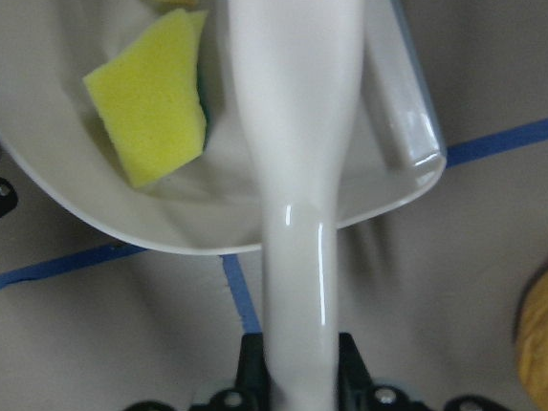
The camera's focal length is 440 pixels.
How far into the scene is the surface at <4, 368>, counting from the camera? From the lens, the surface at <4, 368> is about 283 mm away.
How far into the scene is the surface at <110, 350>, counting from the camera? From the lens, the surface at <110, 350> is about 268 mm away.
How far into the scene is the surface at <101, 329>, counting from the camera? From the lens, the surface at <101, 329> is about 265 mm away.
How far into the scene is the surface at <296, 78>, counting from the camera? From the lens, the surface at <296, 78> is about 120 mm away.
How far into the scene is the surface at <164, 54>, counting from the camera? From the lens, the surface at <164, 54> is about 187 mm away.
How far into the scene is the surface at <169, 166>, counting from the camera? From the lens, the surface at <169, 166> is about 205 mm away.
